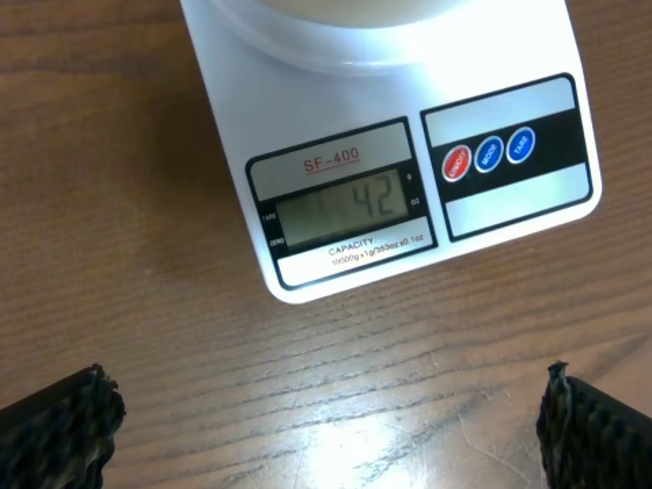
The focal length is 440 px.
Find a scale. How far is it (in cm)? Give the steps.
Location: (406, 129)
Endpoints: (226, 155), (579, 59)
Size in pixels = sqrt((579 - 226)^2 + (155 - 59)^2) = 366 px
True size: about 14.8 cm
Depth = focal length * true size / size in pixels = 440 * 14.8 / 366 = 17.8 cm
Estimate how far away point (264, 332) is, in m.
0.193
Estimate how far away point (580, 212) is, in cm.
18.9
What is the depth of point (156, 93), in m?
0.187
